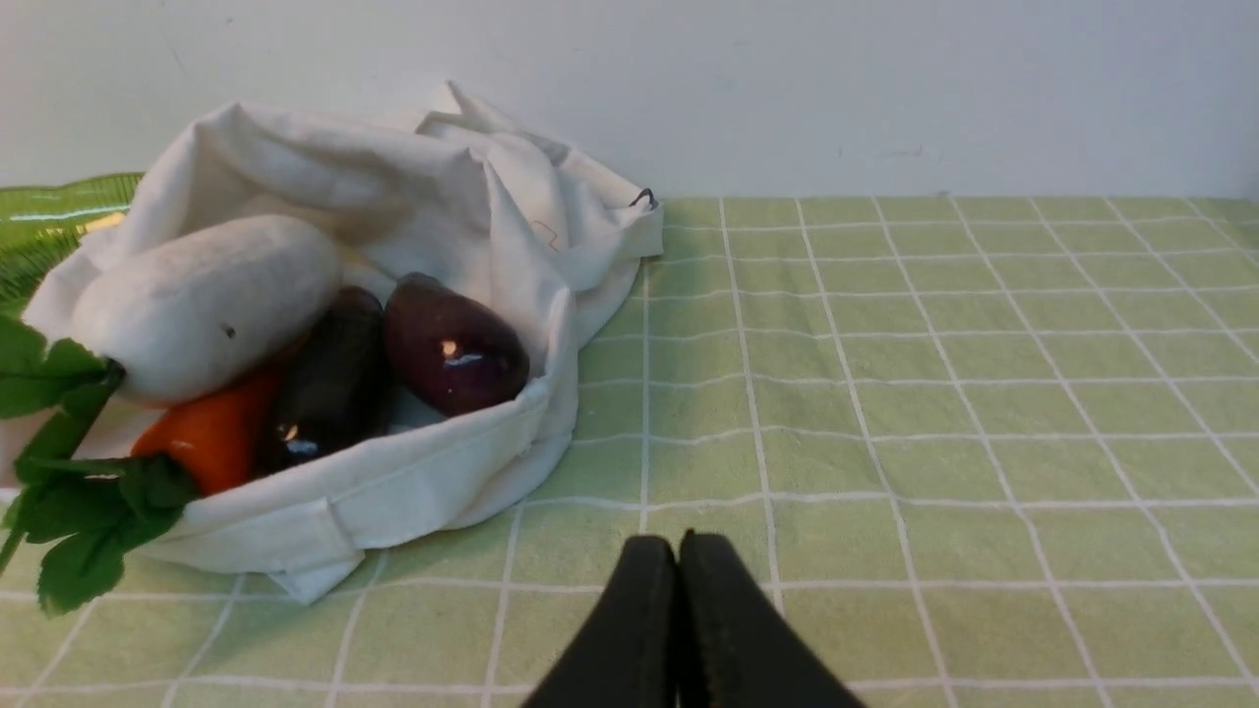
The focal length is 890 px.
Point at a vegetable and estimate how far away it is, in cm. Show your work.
Position in the image: (452, 345)
Edge pixels: (384, 314), (519, 391)
Apparent size = √((519 - 384)² + (391 - 314)²) = 155 px
True size ≈ 5.8 cm
Depth = focal length × true size / apparent size = 890 × 5.8 / 155 = 33.3 cm
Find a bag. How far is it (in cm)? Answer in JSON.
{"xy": [460, 200], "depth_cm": 40.6}
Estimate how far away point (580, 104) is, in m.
0.561
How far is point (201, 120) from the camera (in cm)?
37.2
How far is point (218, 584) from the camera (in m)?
0.329
